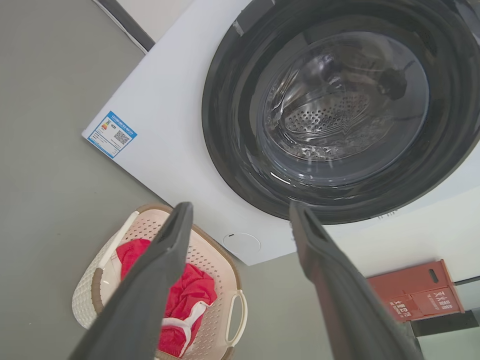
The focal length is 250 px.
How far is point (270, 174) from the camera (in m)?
0.546
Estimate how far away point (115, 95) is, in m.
0.489
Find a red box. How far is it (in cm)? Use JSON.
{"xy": [415, 290], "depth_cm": 119.2}
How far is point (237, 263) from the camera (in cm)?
79.5
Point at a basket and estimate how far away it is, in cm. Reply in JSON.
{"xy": [213, 345], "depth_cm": 46.9}
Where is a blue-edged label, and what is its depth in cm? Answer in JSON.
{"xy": [113, 134], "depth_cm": 54.9}
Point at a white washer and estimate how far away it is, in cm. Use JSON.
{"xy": [144, 129], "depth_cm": 52.7}
